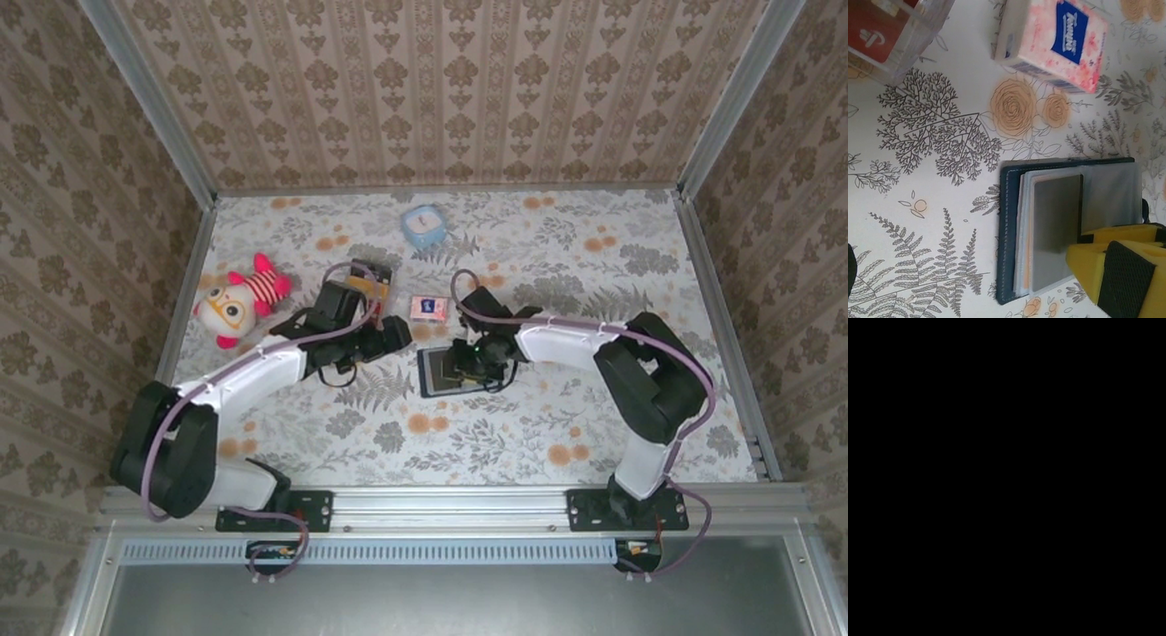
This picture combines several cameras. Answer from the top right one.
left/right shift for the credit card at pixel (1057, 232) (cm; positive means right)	+6.2
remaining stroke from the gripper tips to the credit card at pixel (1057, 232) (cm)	8.6
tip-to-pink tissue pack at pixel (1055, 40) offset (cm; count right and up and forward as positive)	[+4.7, +6.9, +10.2]
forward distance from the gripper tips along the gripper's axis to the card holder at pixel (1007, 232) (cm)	7.2
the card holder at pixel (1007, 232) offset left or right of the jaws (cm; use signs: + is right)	+2.1
